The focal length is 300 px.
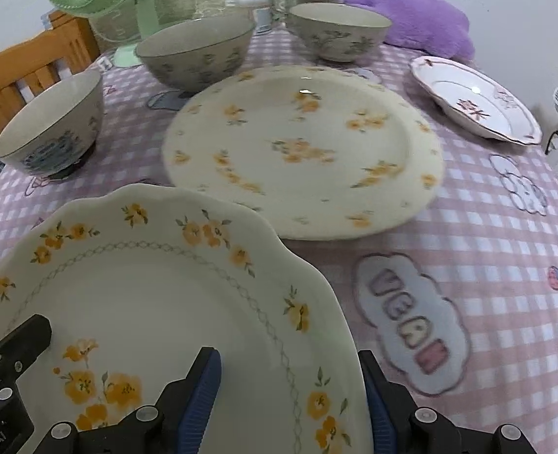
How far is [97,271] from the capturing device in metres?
0.139

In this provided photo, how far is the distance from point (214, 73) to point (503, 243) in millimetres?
296

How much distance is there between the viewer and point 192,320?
12.9 centimetres

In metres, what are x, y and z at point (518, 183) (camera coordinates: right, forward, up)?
(0.239, 0.233, 0.057)

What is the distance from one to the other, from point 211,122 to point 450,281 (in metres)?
0.212

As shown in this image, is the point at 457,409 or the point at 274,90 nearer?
the point at 457,409

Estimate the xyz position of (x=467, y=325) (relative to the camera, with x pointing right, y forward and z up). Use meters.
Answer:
(0.120, 0.156, -0.057)

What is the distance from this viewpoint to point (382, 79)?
1.065 ft

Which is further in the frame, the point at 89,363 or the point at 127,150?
the point at 127,150

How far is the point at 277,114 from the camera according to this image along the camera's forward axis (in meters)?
0.259

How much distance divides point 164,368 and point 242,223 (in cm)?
7.5

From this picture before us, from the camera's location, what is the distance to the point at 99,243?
14.2 centimetres

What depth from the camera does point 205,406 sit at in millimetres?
88

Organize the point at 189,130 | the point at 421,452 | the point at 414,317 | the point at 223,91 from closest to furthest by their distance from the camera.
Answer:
the point at 421,452, the point at 414,317, the point at 189,130, the point at 223,91

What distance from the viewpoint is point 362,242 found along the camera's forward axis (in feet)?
0.628

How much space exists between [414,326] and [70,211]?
0.207 m

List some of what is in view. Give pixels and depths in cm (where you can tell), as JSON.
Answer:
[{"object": "purple cushion", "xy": [409, 17]}, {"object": "big flower plate", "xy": [303, 148], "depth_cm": 23.6}, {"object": "pink checked tablecloth", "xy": [507, 246], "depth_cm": 19.0}, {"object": "small red-trimmed plate", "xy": [473, 99], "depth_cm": 30.9}]

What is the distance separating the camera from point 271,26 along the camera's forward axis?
1.375 ft
